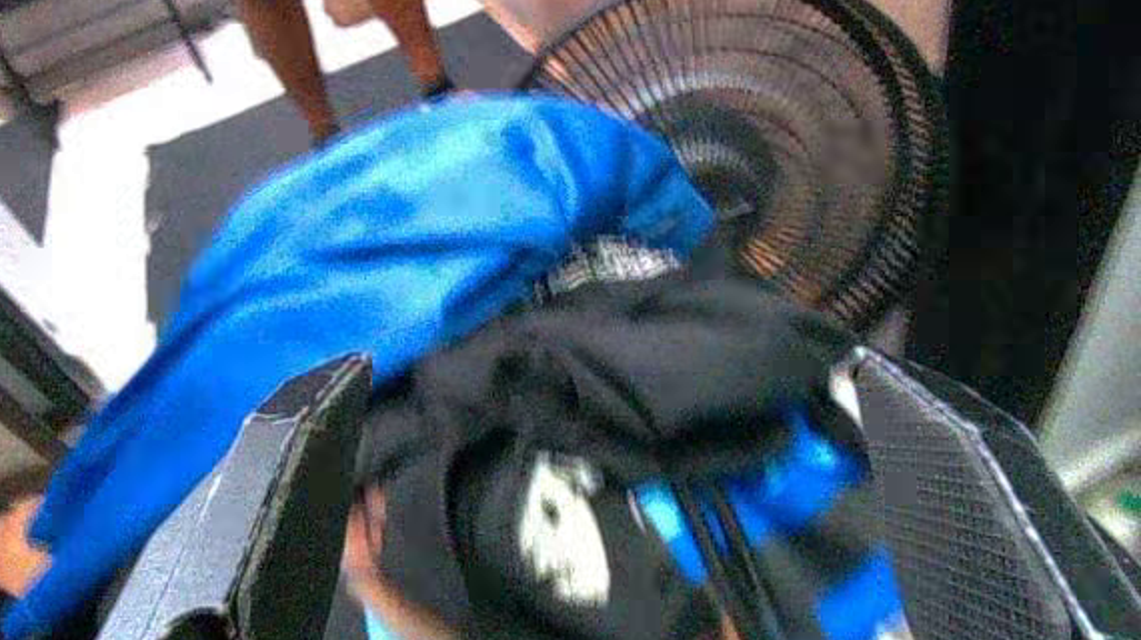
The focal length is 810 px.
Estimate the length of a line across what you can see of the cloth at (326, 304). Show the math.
True size ~ 27.1 cm
Edge pixels: (66, 458), (633, 125)
Size in pixels = sqrt((633 - 66)**2 + (458 - 125)**2) = 658 px
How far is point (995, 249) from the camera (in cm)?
58.0
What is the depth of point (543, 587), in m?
0.212
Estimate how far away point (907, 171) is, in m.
0.567
